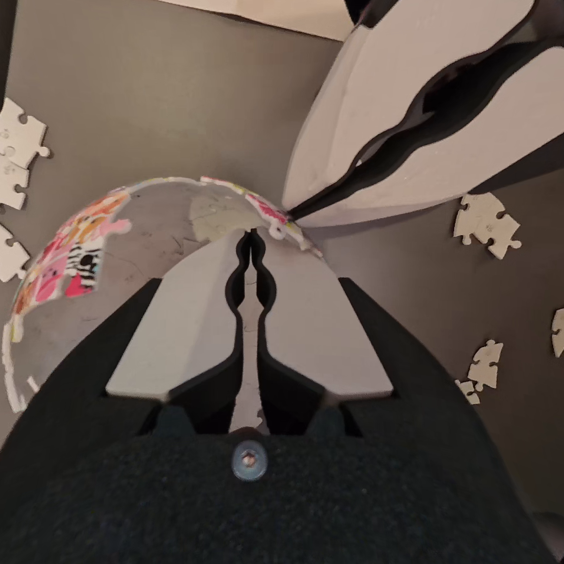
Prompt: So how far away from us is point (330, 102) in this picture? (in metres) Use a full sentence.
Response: Point (330, 102) is at a depth of 0.084 m.

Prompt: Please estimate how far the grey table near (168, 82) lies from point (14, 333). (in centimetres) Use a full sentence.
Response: The actual distance between the grey table near (168, 82) and point (14, 333) is close to 15.2 cm.

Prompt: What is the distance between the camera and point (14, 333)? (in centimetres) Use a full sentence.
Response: The z-distance from the camera to point (14, 333) is 8.3 cm.

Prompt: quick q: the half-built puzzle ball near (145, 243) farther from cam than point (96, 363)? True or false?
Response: true

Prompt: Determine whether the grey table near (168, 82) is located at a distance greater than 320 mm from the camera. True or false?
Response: false

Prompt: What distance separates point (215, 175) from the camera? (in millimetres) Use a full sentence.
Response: In this image, the depth of point (215, 175) is roughly 180 mm.

